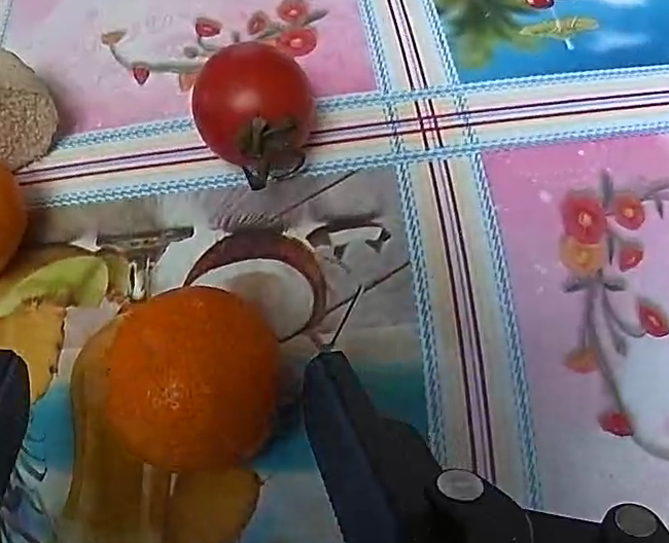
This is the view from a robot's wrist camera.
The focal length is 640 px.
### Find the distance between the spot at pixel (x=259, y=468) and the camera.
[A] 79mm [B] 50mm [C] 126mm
C

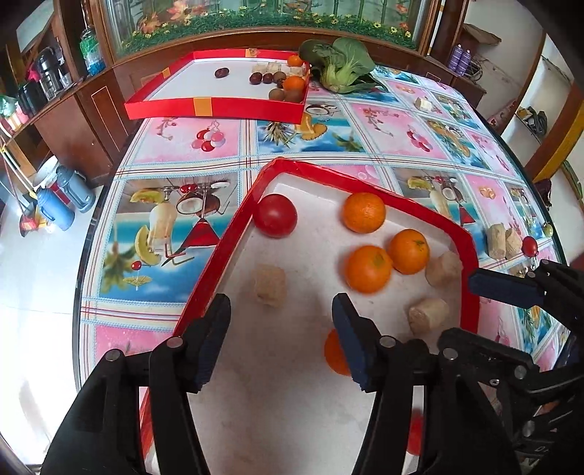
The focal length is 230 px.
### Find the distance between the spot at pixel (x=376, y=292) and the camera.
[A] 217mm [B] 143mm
B

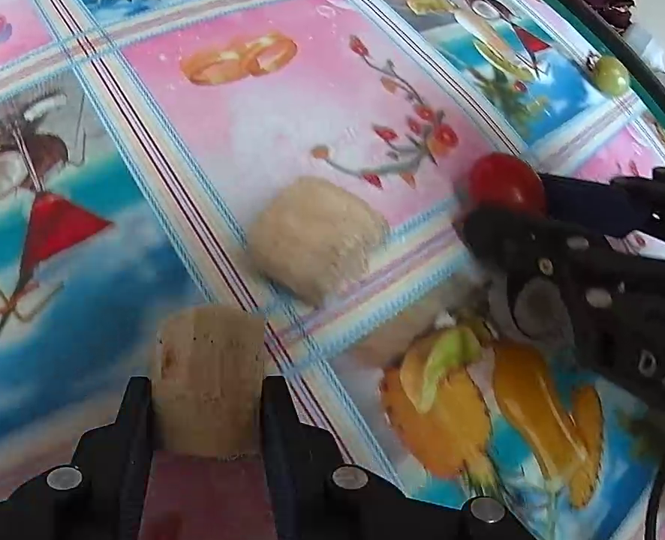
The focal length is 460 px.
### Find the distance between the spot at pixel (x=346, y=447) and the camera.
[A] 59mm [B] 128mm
B

